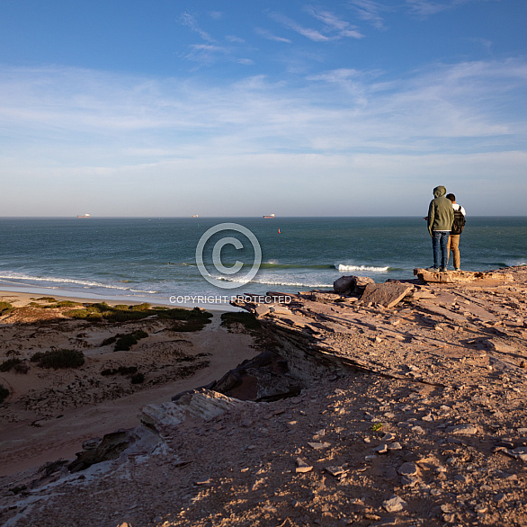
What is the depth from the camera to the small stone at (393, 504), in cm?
305.7
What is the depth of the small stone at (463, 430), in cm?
395.3
